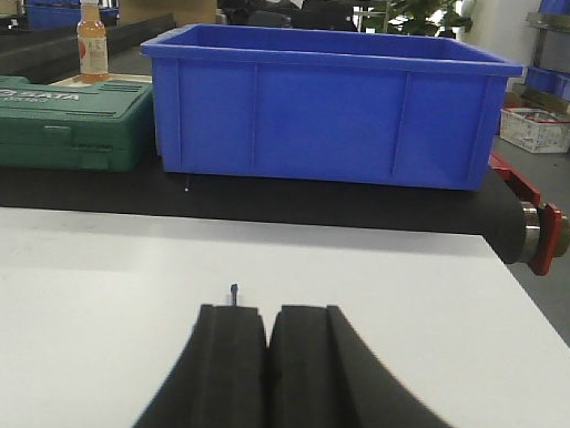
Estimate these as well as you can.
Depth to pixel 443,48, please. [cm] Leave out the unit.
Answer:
97.4
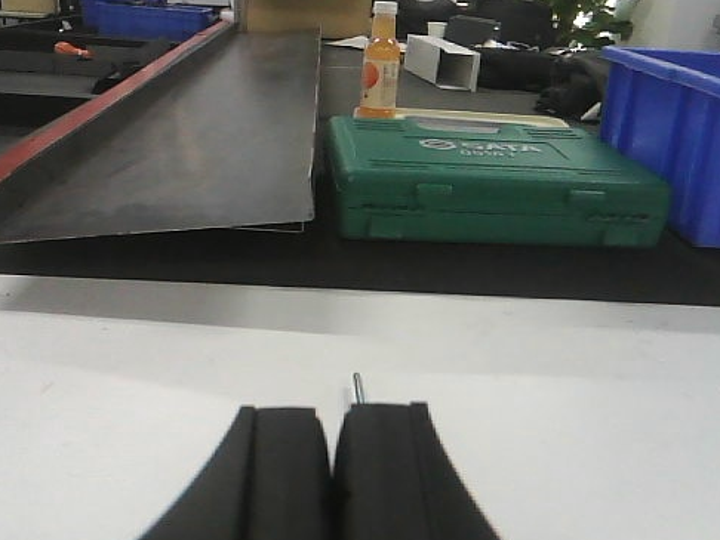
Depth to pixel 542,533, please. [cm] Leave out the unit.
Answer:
43.1
